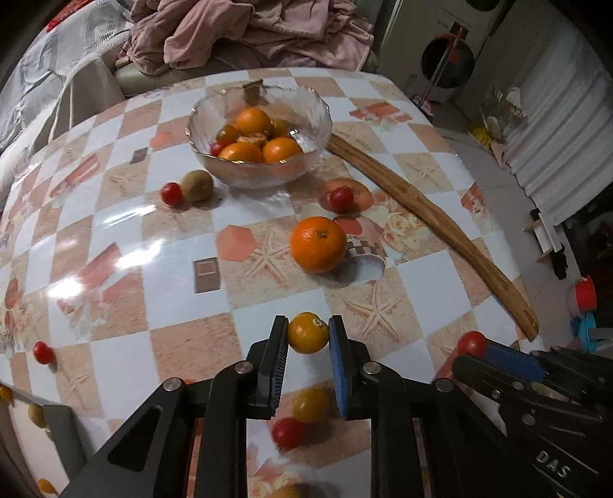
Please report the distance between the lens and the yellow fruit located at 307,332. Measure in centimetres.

about 11.2 cm

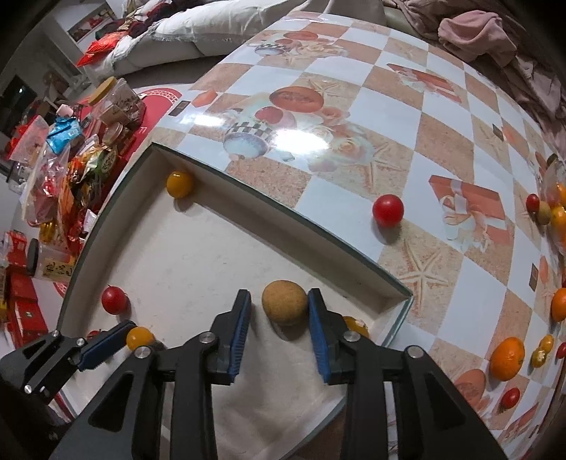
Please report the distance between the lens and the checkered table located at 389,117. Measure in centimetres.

about 15.3 cm

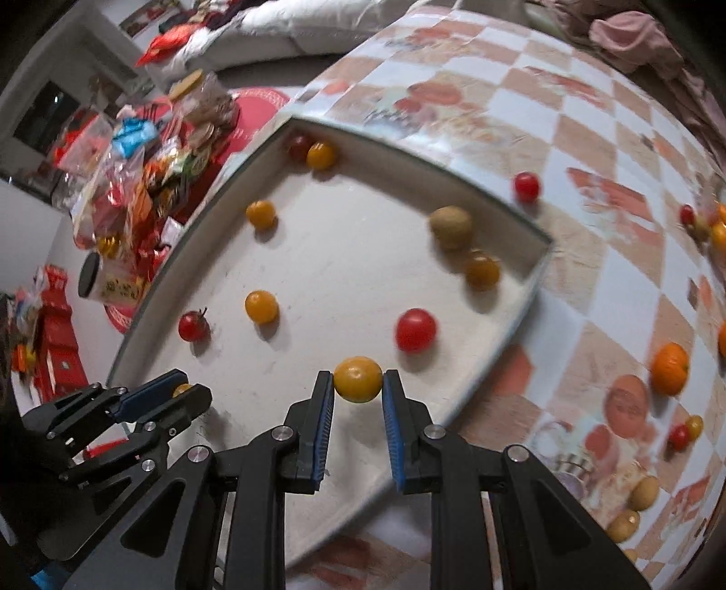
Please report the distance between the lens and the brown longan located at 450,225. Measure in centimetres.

about 14.1 cm

